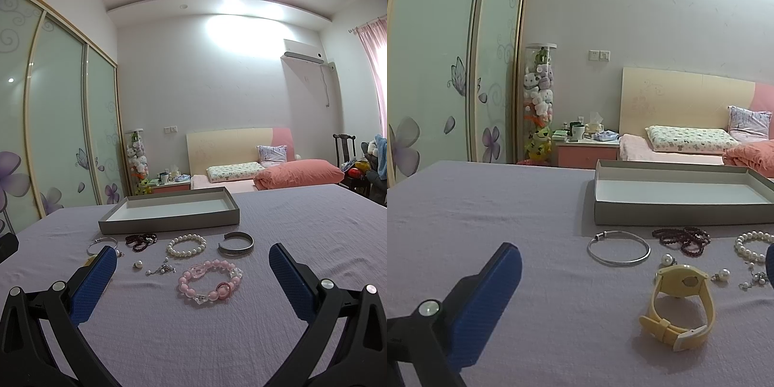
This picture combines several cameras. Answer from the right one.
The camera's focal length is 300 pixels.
the empty grey tray at (695, 211) vs the spot at pixel (690, 19) nearer - The empty grey tray at (695, 211)
the spot at pixel (587, 158) z-depth - 7 feet
distance between the spot at pixel (706, 221) and the spot at pixel (555, 376) - 1 foot
